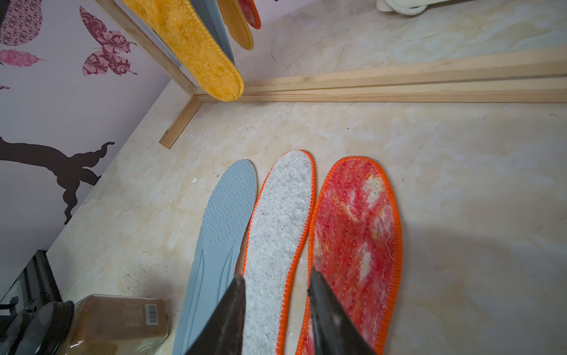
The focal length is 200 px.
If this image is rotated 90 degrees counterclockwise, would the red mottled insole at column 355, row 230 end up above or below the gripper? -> Above.
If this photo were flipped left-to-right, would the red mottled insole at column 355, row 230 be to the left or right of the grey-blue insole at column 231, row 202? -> Left.
